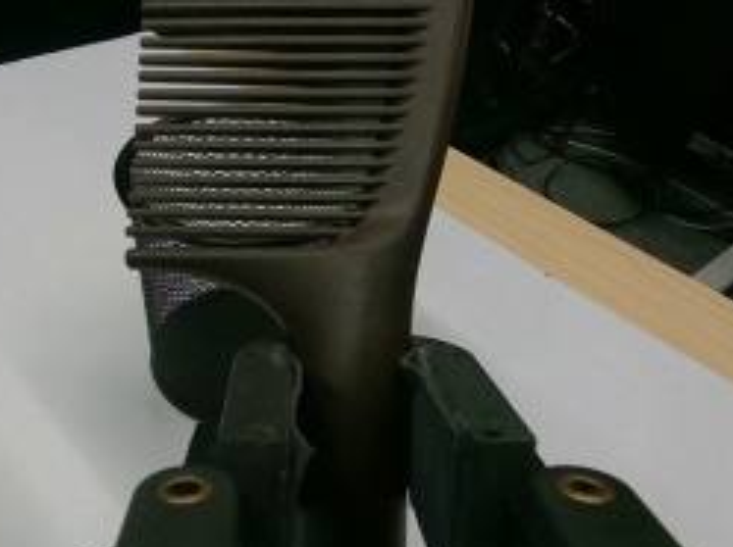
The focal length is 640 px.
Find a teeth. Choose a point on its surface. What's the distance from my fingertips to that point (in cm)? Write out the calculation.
Where the fingertips would meet: pixel (346, 389), depth: about 11.2 cm
Teeth: pixel (278, 80), depth: about 9.6 cm
Forward = object depth - fingertip depth = 9.6 - 11.2 = -1.6 cm
Right of the fingertips: about -1.2 cm
Down from the fingertips: about -4.8 cm
Distance = sqrt(forward^2 + right^2 + down^2) = sqrt((-1.6)^2 + (-1.2)^2 + (-4.8)^2) = 5.2 cm
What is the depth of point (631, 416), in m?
0.282
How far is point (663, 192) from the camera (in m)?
1.596
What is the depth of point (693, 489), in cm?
25.7
